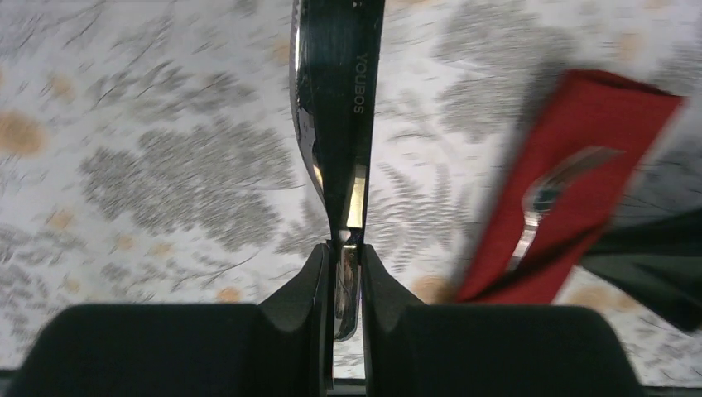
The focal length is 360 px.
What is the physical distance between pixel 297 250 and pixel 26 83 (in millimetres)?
207

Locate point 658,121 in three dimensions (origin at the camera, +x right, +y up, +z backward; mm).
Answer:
(196, 51, -225)

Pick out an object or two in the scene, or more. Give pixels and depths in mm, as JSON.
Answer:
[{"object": "knife", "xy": [336, 100], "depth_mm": 113}, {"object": "red case", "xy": [580, 165], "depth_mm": 238}]

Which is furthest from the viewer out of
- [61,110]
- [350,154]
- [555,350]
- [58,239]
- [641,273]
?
[58,239]

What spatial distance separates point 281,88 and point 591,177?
219 millimetres

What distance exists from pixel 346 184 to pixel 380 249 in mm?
170

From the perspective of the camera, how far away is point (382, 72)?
0.227m

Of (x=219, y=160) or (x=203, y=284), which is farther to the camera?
(x=203, y=284)

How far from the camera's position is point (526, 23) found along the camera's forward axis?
0.217m

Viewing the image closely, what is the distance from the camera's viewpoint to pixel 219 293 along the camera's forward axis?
0.302 meters

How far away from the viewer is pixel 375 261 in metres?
0.117

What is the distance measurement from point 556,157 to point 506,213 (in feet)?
0.165

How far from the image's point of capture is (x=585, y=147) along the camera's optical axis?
0.756 ft

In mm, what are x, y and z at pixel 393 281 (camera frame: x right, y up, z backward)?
(11, -22, -99)

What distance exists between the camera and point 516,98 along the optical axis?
238 mm

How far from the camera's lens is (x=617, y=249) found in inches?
10.32

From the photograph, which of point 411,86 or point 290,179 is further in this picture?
point 290,179

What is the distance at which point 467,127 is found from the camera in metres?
0.246
